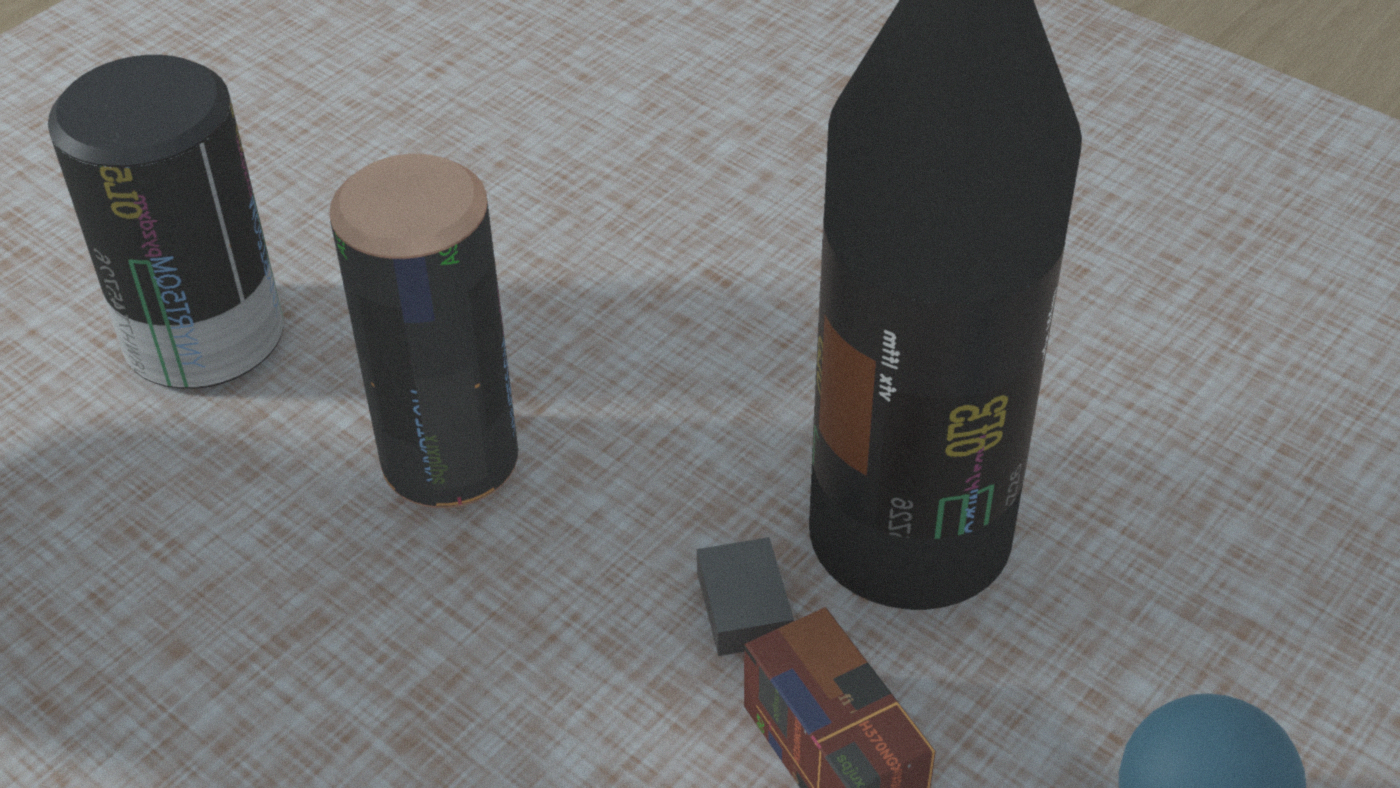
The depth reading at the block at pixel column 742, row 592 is sixty-four centimetres.
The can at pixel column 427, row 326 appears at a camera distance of sixty-two centimetres.
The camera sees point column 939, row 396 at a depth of fifty-seven centimetres.
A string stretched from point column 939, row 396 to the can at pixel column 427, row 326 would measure eighteen centimetres.
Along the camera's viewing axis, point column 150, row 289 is sixty-nine centimetres out.
